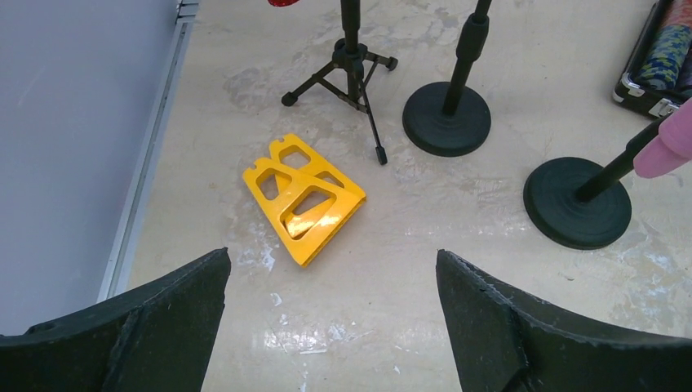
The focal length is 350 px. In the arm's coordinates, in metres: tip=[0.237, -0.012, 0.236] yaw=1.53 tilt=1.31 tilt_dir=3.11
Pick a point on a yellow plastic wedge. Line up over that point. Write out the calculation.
Yellow plastic wedge: pixel (303, 247)
Spot straight below the gripper: (354, 324)
Offset right in the image ≈ -0.049 m
Offset up in the image ≈ 0.071 m
Image right, in the arm's axes = (cos(yaw), sin(yaw)) = (cos(1.53), sin(1.53)) = (0.041, 0.999)
Image up, in the arm's axes = (-sin(yaw), cos(yaw)) = (-0.999, 0.041)
Move = offset right * image right + offset up * image up = -0.049 * (0.041, 0.999) + 0.071 * (-0.999, 0.041) = (-0.073, -0.046) m
New position = tip + move = (0.237, -0.012) + (-0.073, -0.046) = (0.164, -0.058) m
Distance to move = sqrt((-0.073)^2 + (-0.046)^2) = 0.086 m
Lined up before moving (within 0.02 m)? 0.086 >= 0.02, so no
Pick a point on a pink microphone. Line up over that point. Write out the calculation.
Pink microphone: pixel (664, 155)
Spot straight below the gripper: (354, 324)
Offset right in the image ≈ 0.210 m
Offset up in the image ≈ 0.081 m
Image right, in the arm's axes = (cos(yaw), sin(yaw)) = (cos(1.53), sin(1.53)) = (0.041, 0.999)
Image up, in the arm's axes = (-sin(yaw), cos(yaw)) = (-0.999, 0.041)
Move = offset right * image right + offset up * image up = 0.210 * (0.041, 0.999) + 0.081 * (-0.999, 0.041) = (-0.072, 0.213) m
New position = tip + move = (0.237, -0.012) + (-0.072, 0.213) = (0.165, 0.201) m
Distance to move = sqrt((-0.072)^2 + 0.213^2) = 0.225 m
Lined up before moving (within 0.02 m)? 0.225 >= 0.02, so no
